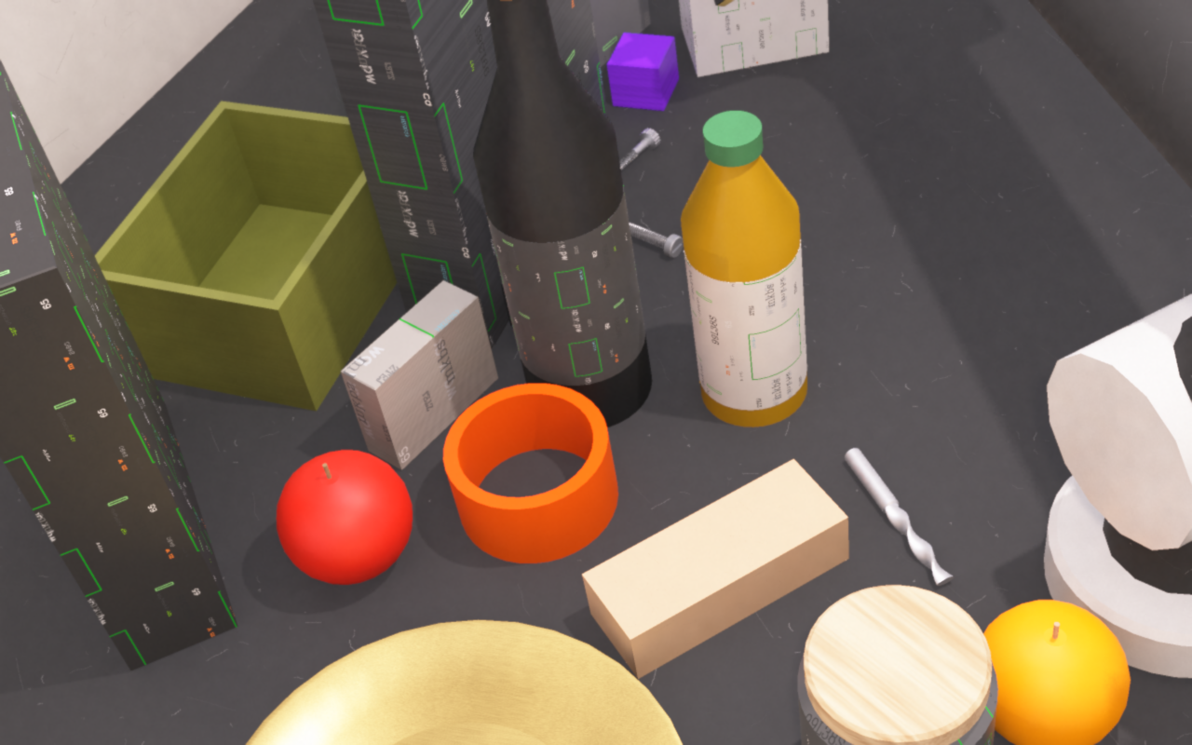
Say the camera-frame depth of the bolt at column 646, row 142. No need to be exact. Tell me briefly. Approximately 111 centimetres.
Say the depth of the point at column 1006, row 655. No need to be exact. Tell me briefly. Approximately 73 centimetres.
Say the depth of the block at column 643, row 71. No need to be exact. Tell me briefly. Approximately 113 centimetres.
